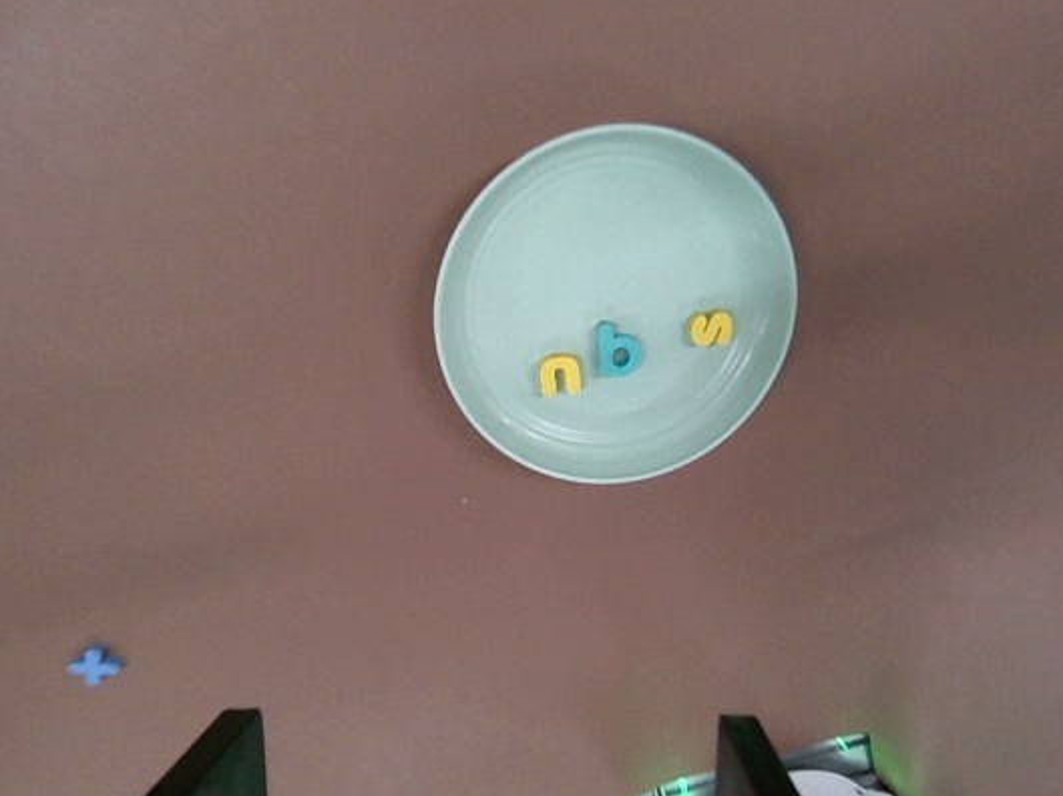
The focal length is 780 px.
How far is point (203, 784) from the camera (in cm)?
12.3
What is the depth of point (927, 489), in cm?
52.4
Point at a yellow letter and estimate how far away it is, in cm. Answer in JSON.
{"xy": [555, 364], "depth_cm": 44.7}
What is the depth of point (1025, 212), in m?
0.445
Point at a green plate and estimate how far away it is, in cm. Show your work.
Pixel: (635, 230)
Edges: (435, 303), (794, 303)
Apparent size = 794 − 435 = 359 px
Actual size ≈ 19.7 cm
Depth = focal length × actual size / apparent size = 780 × 19.7 / 359 = 42.8 cm
